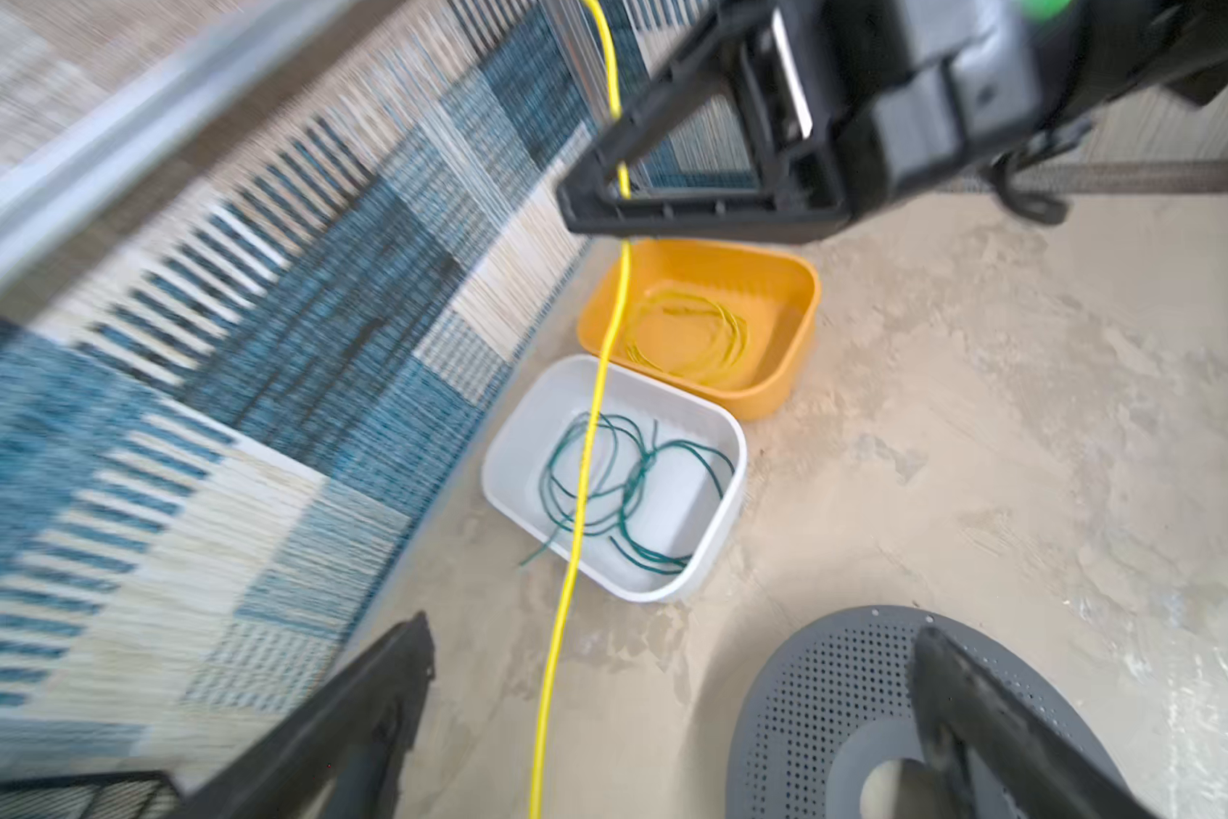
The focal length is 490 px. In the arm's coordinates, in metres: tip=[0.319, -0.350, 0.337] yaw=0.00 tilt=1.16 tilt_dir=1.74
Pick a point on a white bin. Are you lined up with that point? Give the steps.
White bin: pixel (684, 519)
Where the gripper would land if lowered vertically: (820, 739)
Error right in the image ≈ -0.097 m
Error up in the image ≈ 0.161 m
Image right, in the arm's axes = (cos(yaw), sin(yaw)) = (cos(0.00), sin(0.00)) = (1.000, 0.000)
Image up, in the arm's axes = (-sin(yaw), cos(yaw)) = (0.000, 1.000)
Move = error right · image right + error up · image up = -0.097 · (1.000, 0.000) + 0.161 · (0.000, 1.000) = (-0.097, 0.161) m
Target = tip + move = (0.319, -0.350) + (-0.097, 0.161) = (0.222, -0.189) m
Length of the move = √((-0.097)² + 0.161²) = 0.188 m
Lined up (within 0.02 m)? 0.188 ≥ 0.02, so no
